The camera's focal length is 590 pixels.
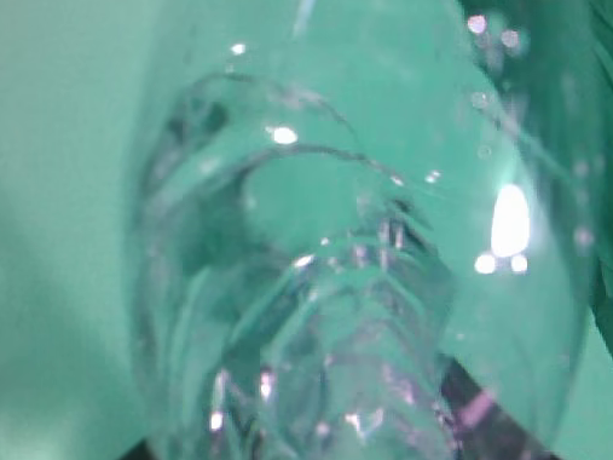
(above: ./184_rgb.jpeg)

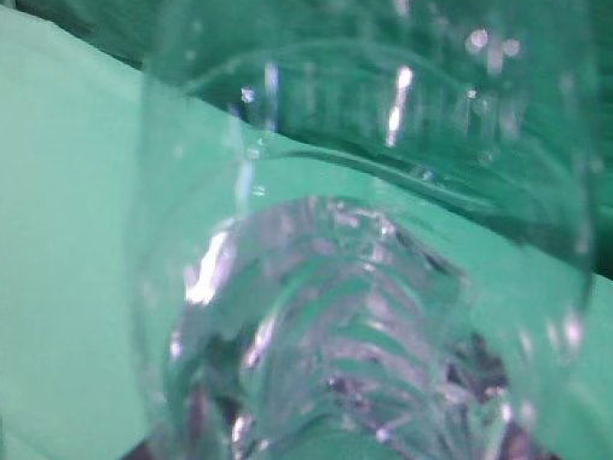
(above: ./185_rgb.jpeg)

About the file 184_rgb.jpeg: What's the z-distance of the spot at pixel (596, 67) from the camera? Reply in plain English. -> 37.1 cm or so.
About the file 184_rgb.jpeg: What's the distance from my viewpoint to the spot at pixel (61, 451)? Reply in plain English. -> Estimated at 17.6 cm.
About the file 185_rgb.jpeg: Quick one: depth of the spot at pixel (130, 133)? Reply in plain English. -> I'd estimate 60.0 cm.
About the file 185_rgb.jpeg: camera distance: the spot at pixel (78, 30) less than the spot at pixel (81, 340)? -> No.
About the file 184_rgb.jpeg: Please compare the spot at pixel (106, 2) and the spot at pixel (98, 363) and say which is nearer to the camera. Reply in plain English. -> The spot at pixel (98, 363) is nearer.
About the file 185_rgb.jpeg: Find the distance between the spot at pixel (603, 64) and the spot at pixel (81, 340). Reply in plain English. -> Estimated: 43.4 cm.
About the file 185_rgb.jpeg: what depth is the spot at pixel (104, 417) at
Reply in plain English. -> Looks like 38.5 cm.
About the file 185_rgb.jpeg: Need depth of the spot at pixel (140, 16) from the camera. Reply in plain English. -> Looks like 66.0 cm.
